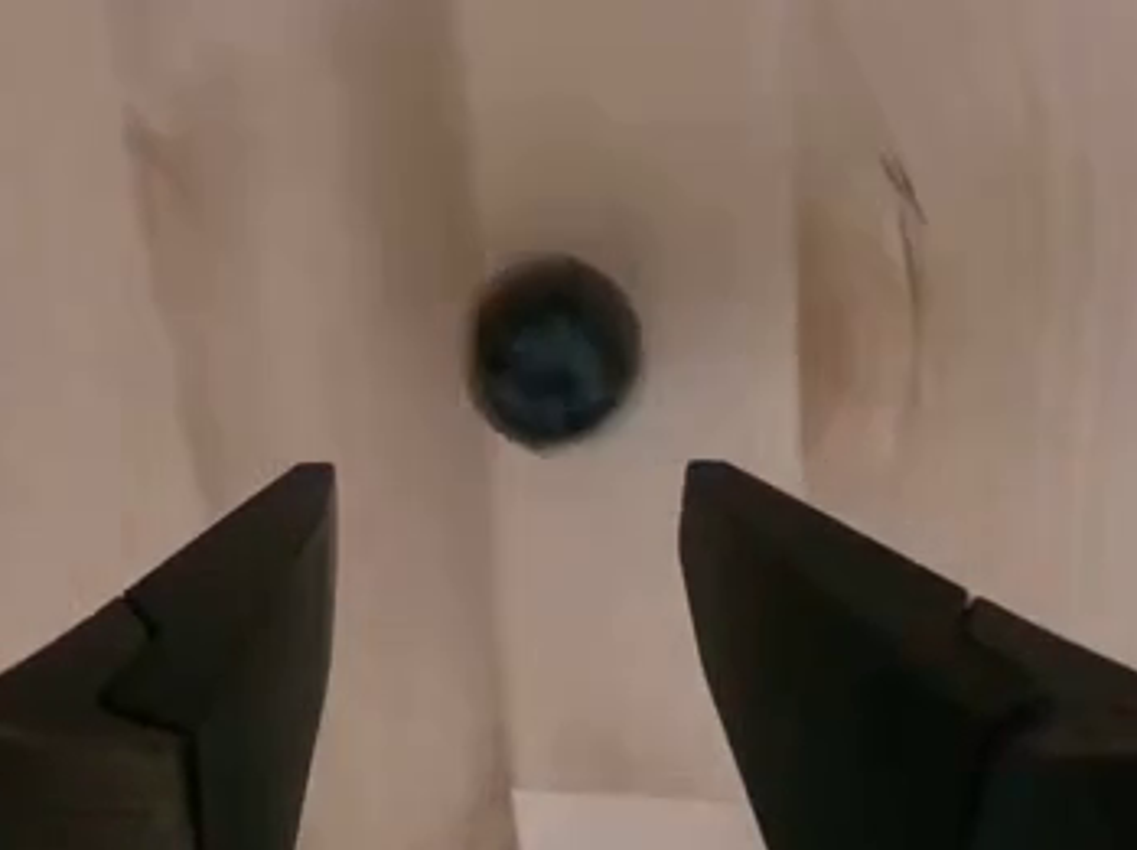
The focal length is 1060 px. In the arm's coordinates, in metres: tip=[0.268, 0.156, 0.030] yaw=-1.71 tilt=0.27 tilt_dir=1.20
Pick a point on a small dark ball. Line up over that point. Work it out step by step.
Small dark ball: at (555, 350)
Spot straight below the gripper: (564, 419)
Offset right in the image ≈ -0.002 m
Offset up in the image ≈ 0.009 m
Image right, in the arm's axes = (cos(yaw), sin(yaw)) = (cos(-1.71), sin(-1.71)) = (-0.139, -0.990)
Image up, in the arm's axes = (-sin(yaw), cos(yaw)) = (0.990, -0.139)
Move = offset right × image right + offset up × image up = -0.002 × (-0.139, -0.990) + 0.009 × (0.990, -0.139) = (0.009, 0.001) m
Goal = tip + move = (0.268, 0.156) + (0.009, 0.001) = (0.277, 0.157) m
Length of the move = √(0.009² + 0.001²) = 0.009 m
Lined up before moving (within 0.02 m)? 0.009 < 0.02, so yes
